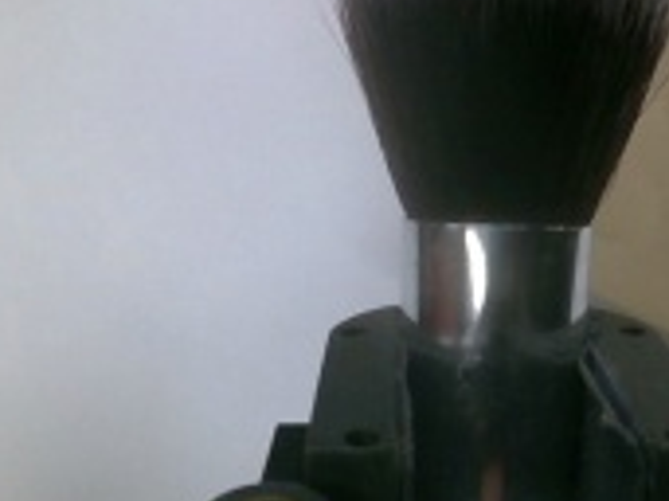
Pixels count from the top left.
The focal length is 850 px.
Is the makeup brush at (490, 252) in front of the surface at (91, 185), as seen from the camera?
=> Yes.
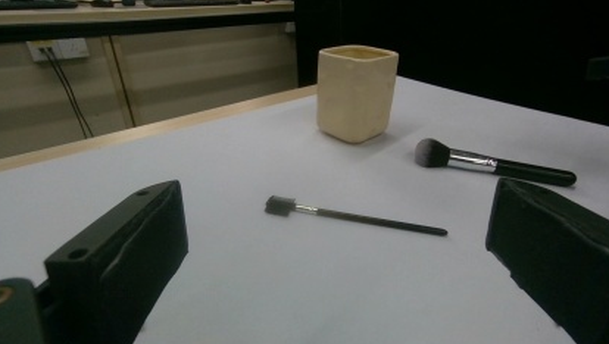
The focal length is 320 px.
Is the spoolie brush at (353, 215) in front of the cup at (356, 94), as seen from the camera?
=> Yes.
